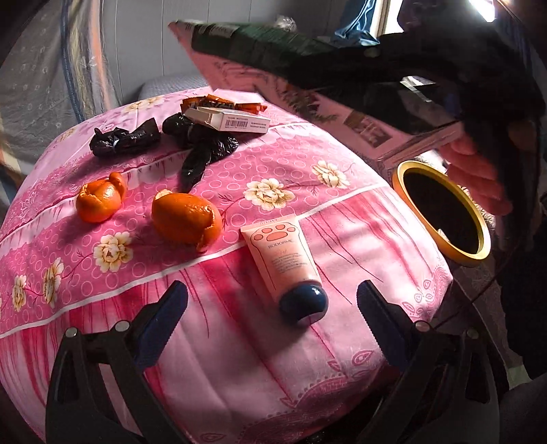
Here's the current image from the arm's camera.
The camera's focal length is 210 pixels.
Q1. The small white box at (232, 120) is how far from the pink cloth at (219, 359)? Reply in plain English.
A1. Close to 10.1 inches.

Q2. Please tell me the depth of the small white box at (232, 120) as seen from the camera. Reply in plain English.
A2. I'd say 9.6 inches.

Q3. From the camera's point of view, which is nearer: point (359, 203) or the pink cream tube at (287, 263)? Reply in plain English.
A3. Going with the pink cream tube at (287, 263).

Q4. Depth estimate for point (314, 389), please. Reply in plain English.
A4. Around 4.0 inches.

